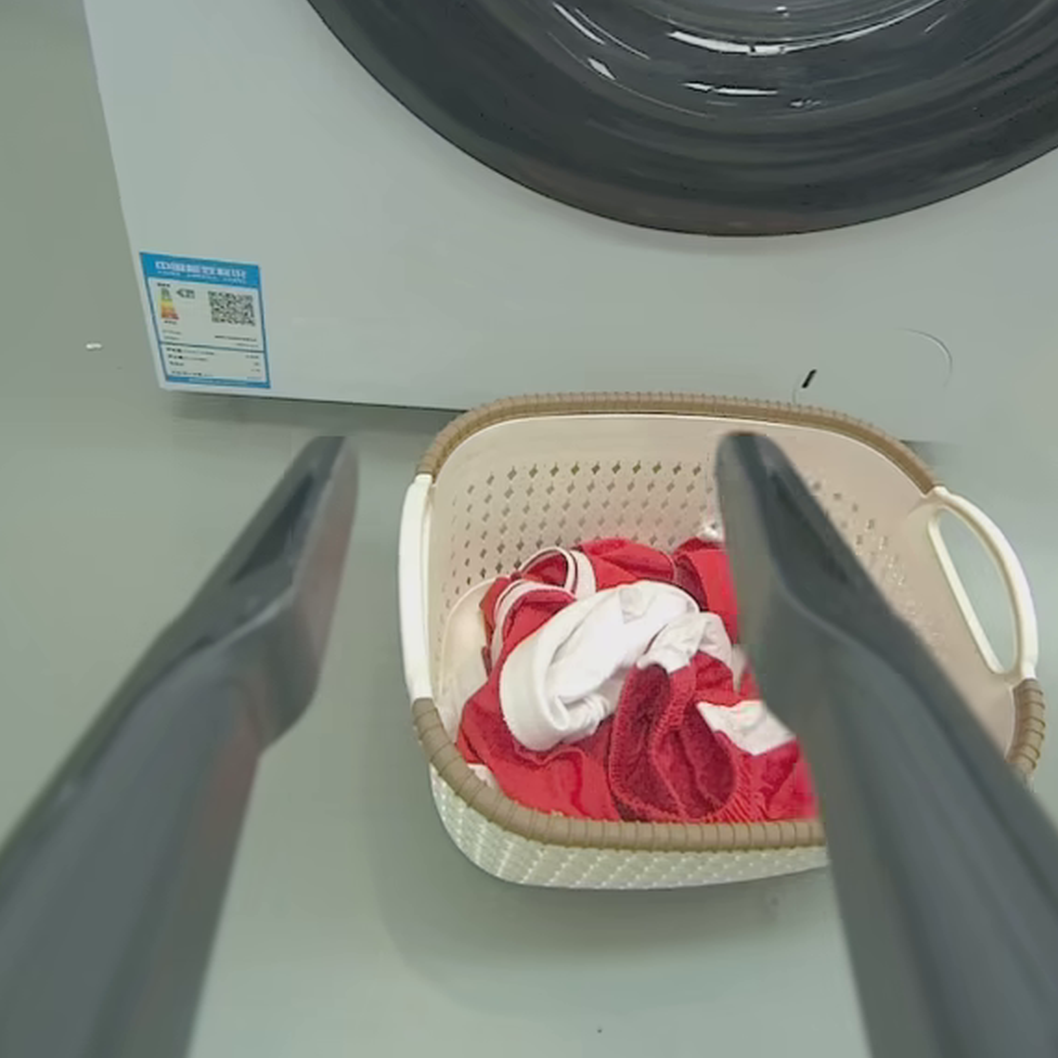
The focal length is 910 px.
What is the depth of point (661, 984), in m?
0.453
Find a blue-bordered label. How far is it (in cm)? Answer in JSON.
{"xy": [203, 292], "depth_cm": 55.8}
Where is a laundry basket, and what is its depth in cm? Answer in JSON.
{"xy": [557, 468], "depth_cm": 52.2}
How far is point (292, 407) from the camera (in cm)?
67.1
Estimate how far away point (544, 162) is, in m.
0.465
